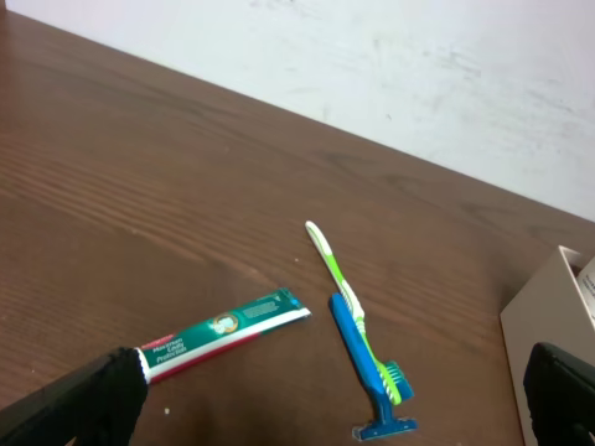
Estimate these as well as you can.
Question: Because of the toothpaste tube seen at column 182, row 348, which side of the frame is the risky lane, right or left?
Answer: Left.

Question: Which way does the toothpaste tube seen at column 182, row 348 travel if it's shoved inward, toward the photo's middle, right or left?
Answer: Right.

